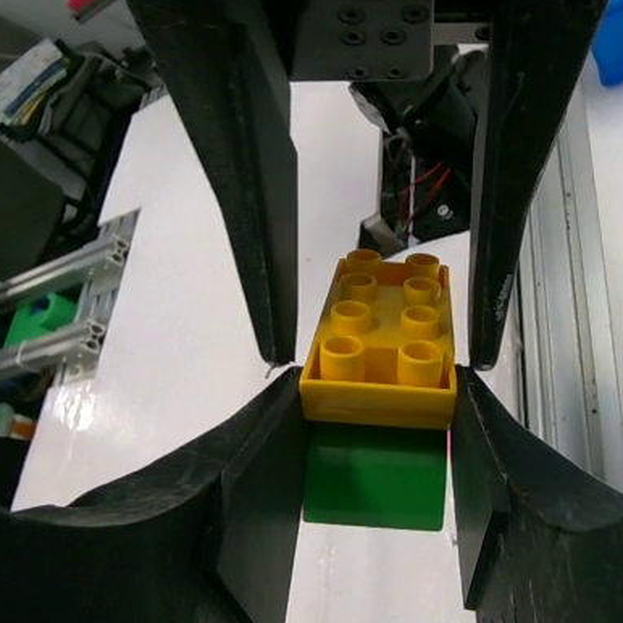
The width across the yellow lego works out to 1.2 in.
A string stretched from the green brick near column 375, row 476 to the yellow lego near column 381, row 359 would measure 1.0 in.
